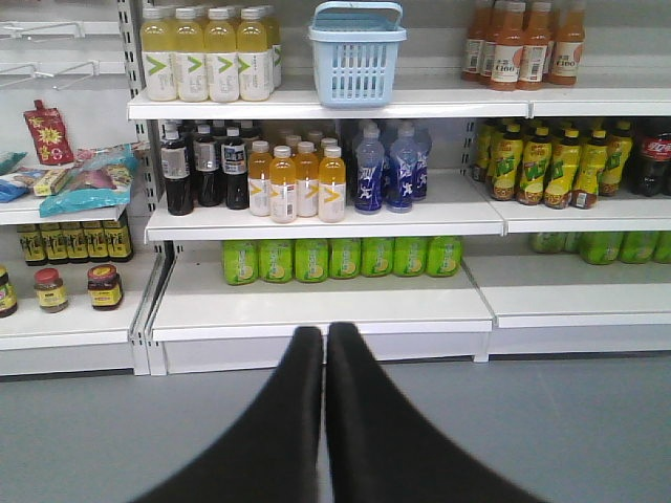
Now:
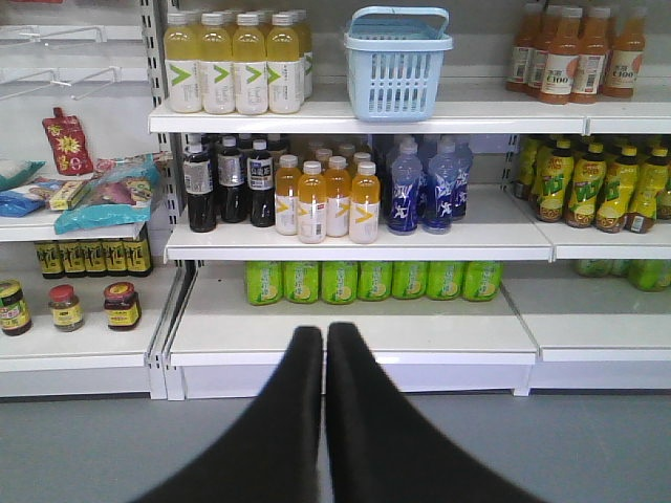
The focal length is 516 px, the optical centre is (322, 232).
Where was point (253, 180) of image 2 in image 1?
[227, 165]
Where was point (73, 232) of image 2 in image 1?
[57, 215]
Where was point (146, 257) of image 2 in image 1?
[126, 243]
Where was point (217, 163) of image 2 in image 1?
[193, 150]
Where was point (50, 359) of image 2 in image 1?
[37, 338]
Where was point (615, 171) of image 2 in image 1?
[560, 151]
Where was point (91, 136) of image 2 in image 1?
[71, 128]
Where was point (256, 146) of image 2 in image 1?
[229, 133]
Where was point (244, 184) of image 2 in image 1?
[219, 170]
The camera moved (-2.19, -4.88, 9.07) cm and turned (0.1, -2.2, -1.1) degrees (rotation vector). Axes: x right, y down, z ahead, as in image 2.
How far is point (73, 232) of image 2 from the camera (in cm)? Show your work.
Match in image 1: (57, 215)
Lens distortion: small
With the camera's turn undone = (57, 215) rotated by (-0.1, 2.2, 1.1) degrees = (82, 211)
Parallax in y = 211 - 232 = -21 px
Pixels from centre = 211 - 232 = -21 px
Depth = (focal length * move down - pixels from centre * move ahead) / parallax = (516 * (-4.88) - (-21) * 9.07) / (-21) = (-2518.08 - (-190.47)) / (-21) = -2327.61 / (-21) = 110.8 cm
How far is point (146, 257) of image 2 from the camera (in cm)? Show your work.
Match in image 1: (126, 243)
Lens distortion: small
With the camera's turn undone = (126, 243) rotated by (-0.1, 2.2, 1.1) degrees = (148, 240)
Parallax in y = 240 - 257 = -17 px
Pixels from centre = 240 - 232 = 8 px
Depth = (focal length * move down - pixels from centre * move ahead) / parallax = (516 * (-4.88) - 8 * 9.07) / (-17) = (-2518.08 - 72.56) / (-17) = -2590.64 / (-17) = 152.4 cm
